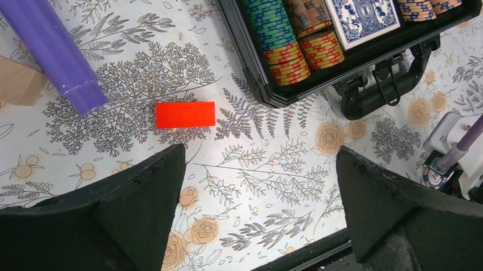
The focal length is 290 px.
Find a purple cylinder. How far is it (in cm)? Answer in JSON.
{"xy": [40, 32], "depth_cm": 21.9}
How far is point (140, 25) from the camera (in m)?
0.27
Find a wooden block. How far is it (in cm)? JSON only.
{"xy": [6, 80], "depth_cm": 20.9}
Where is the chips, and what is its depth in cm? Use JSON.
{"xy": [272, 26], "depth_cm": 26.6}
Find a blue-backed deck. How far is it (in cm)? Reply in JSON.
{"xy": [361, 11], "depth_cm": 32.4}
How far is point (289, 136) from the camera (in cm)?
32.3
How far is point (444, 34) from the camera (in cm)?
40.8
